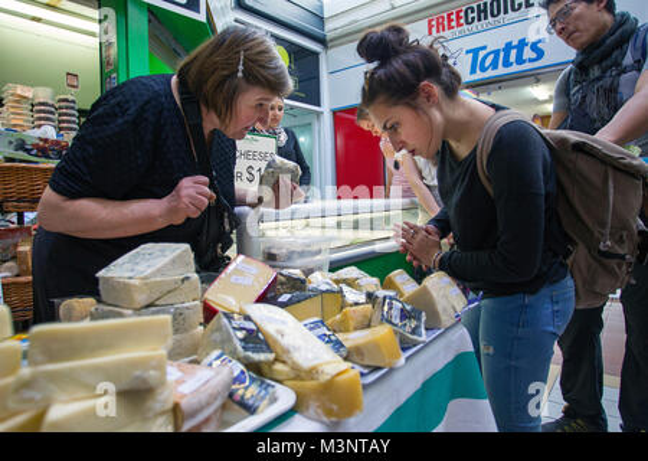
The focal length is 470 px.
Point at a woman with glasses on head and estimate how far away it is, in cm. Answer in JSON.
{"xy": [478, 218], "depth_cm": 114.7}
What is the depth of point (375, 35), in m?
1.146
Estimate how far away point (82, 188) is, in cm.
106.6
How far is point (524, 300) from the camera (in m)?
1.122
